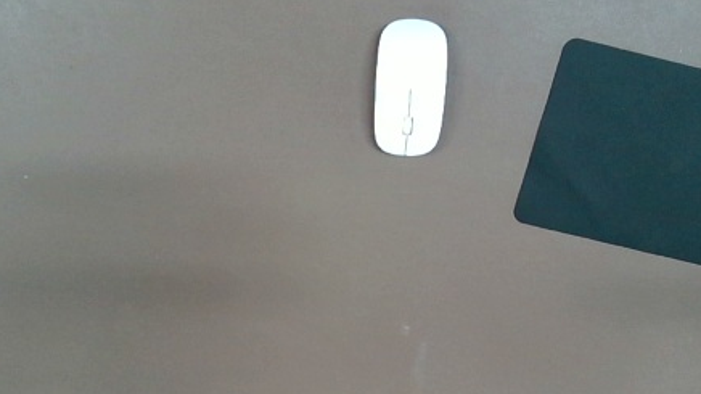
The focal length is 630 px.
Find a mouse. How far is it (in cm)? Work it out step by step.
Pixel: (414, 44)
Edge pixels: (407, 155), (413, 19)
Size in pixels = sqrt((413 - 407)^2 + (155 - 19)^2) = 136 px
Physical size ≈ 11.2 cm
Distance from the camera = focal length * physical size / size in pixels = 630 * 11.2 / 136 = 51.9 cm
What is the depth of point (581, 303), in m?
0.578
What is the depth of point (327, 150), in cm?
55.0
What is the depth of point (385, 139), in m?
0.535
